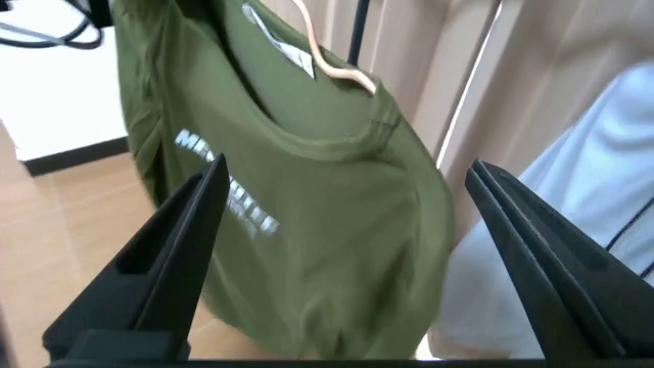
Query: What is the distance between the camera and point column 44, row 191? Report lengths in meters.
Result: 1.429 m
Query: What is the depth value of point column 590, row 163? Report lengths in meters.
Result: 0.459 m
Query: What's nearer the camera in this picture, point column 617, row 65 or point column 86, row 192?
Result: point column 617, row 65
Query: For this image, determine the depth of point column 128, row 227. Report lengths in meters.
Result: 1.340 m
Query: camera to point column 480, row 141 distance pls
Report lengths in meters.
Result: 0.722 m
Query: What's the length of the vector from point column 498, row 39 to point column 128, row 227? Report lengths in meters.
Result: 1.407 m
